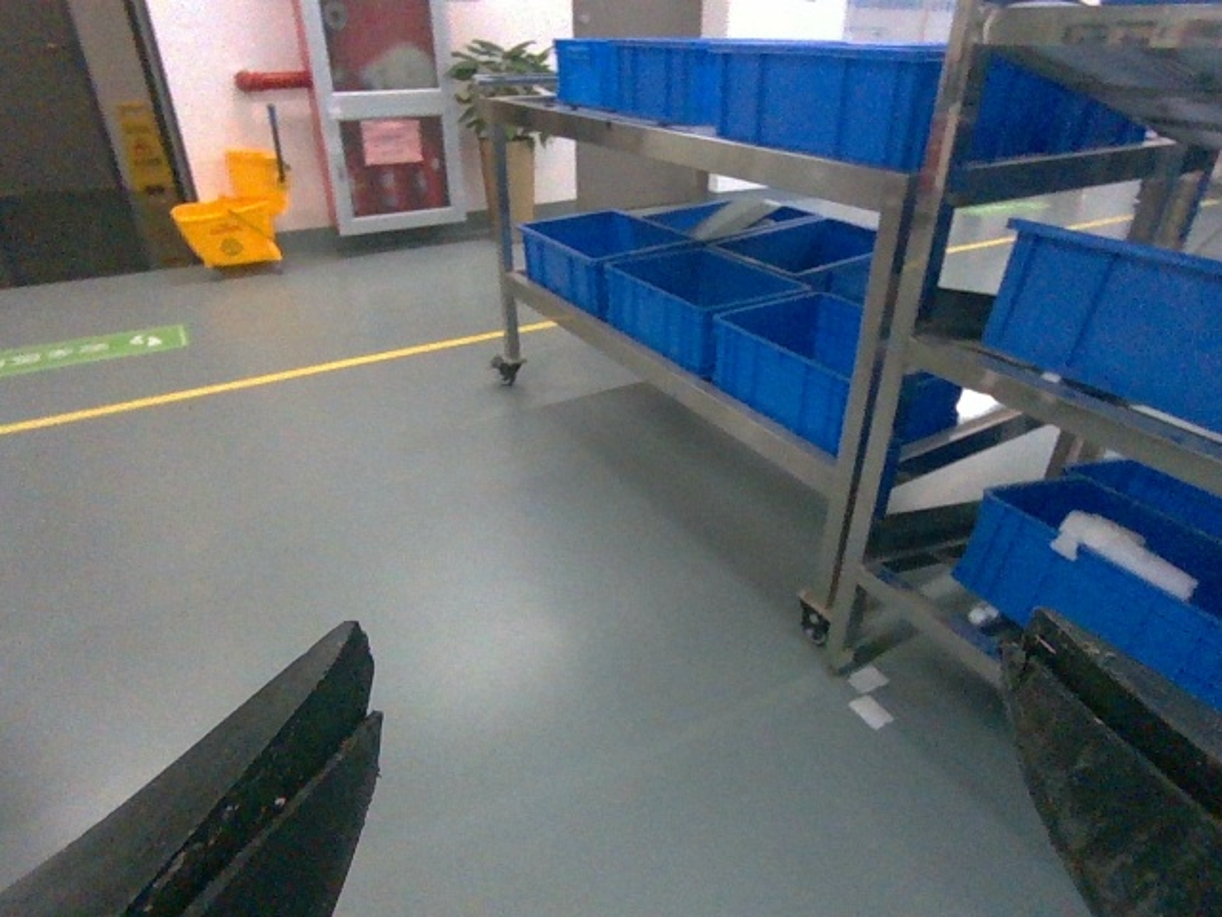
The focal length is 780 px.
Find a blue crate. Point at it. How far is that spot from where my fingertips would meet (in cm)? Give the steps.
Where the fingertips would meet: at (695, 651), depth ≈ 10.0 cm
Blue crate: at (1110, 314), depth ≈ 93.6 cm
Forward = object depth - fingertip depth = 93.6 - 10.0 = 83.6 cm
Right of the fingertips ≈ 57.7 cm
Down from the fingertips ≈ -22.0 cm
Straight-line distance = √(forward² + right² + down²) = √(83.6² + 57.7² + (-22.0)²) = 103.9 cm
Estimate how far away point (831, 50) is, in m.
1.16
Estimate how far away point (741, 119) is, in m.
1.38
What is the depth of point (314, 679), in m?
0.09
